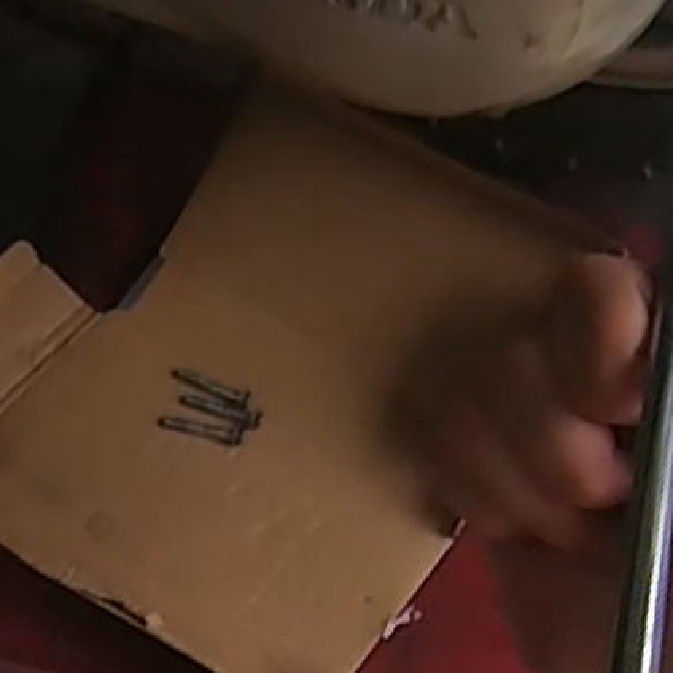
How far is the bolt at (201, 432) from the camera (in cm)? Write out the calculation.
Opposite edges: (155, 423), (243, 439)
Actual size ≈ 4.4 cm
Size in pixels = √((243 − 155)² + (439 − 423)²) = 89 px
Focal length ≈ 1140 px
Distance from the camera = focal length × actual size ÷ size in pixels = 1140 × 4.4 ÷ 89 = 56.4 cm
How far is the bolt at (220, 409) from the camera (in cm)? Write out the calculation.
Opposite edges: (178, 399), (261, 420)
Actual size ≈ 4.3 cm
Size in pixels = √((261 − 178)² + (420 − 399)²) = 86 px
Distance from the camera = focal length × actual size ÷ size in pixels = 1140 × 4.3 ÷ 86 = 57.0 cm
